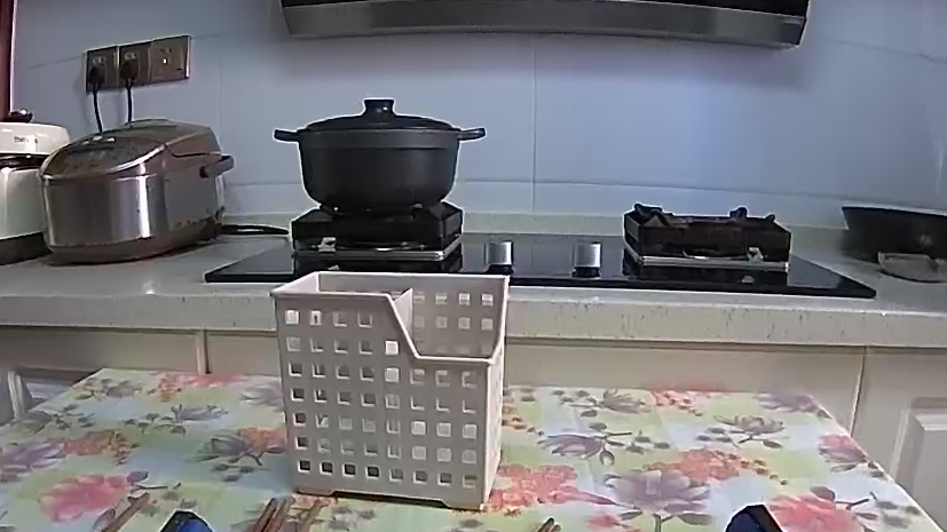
With the gripper camera view in mind, would the white perforated utensil caddy seen at (393, 364) be narrower than 21 cm? True or false?
=> true
Up or down in the image: which way must the white perforated utensil caddy seen at (393, 364) move to reach the black pot seen at (380, 157)?
=> up
to bring the white perforated utensil caddy seen at (393, 364) to the black pot seen at (380, 157), closer to camera or farther from camera?
=> farther
